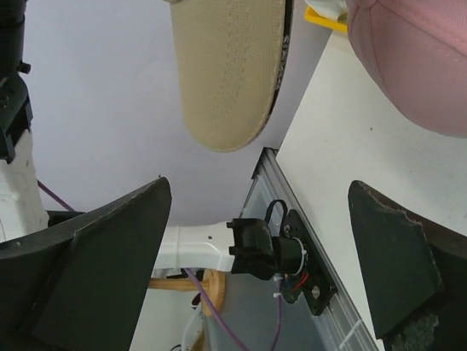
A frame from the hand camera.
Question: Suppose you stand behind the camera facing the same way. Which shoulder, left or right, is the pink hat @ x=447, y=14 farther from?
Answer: Left

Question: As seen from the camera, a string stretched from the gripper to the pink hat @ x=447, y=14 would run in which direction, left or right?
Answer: Right

